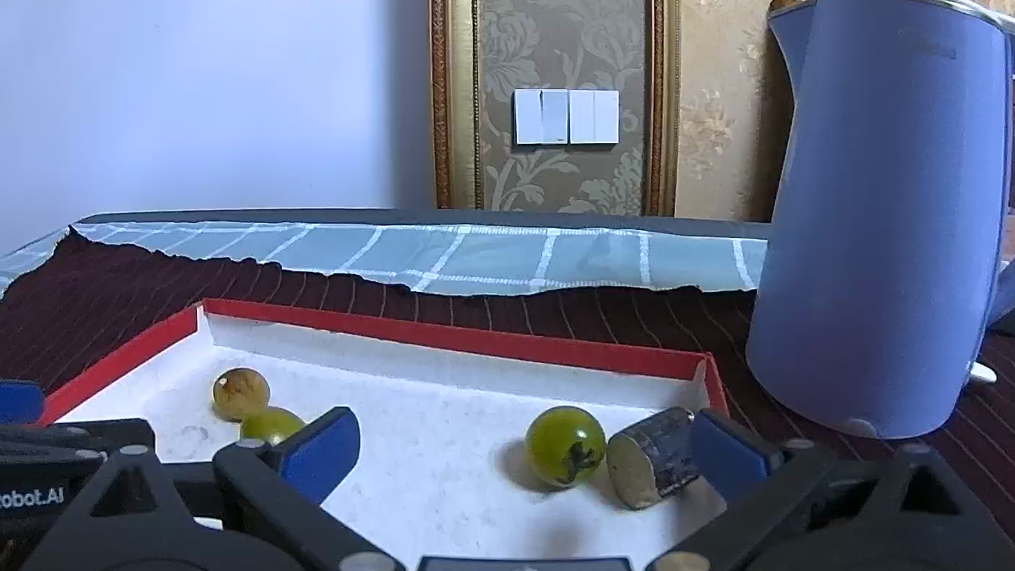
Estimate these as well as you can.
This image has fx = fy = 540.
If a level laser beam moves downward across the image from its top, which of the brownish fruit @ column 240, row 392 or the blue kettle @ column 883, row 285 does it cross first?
the blue kettle

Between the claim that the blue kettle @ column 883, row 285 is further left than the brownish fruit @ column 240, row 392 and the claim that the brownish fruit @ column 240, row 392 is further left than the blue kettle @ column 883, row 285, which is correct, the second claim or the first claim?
the second claim

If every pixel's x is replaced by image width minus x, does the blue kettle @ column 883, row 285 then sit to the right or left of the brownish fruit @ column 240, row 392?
left

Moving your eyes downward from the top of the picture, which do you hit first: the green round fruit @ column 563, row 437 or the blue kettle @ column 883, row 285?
the blue kettle

